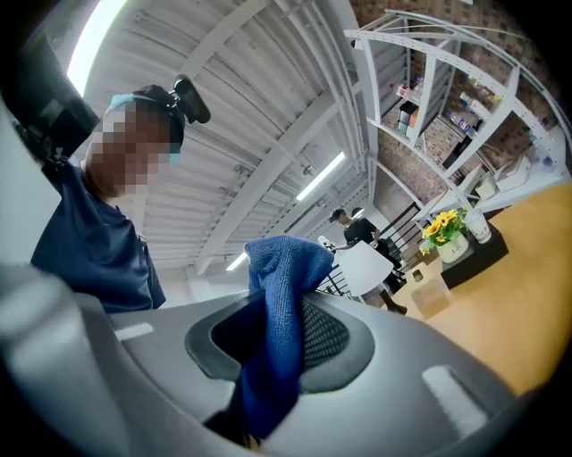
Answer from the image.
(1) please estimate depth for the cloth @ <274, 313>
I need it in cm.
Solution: 8.6 cm
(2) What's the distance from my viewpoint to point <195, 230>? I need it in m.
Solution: 2.474 m
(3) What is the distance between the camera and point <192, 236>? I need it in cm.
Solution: 256.6 cm
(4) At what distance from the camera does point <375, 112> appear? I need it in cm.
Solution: 91.6 cm
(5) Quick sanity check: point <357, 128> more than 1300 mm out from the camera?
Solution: yes
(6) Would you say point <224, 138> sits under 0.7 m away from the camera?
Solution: no
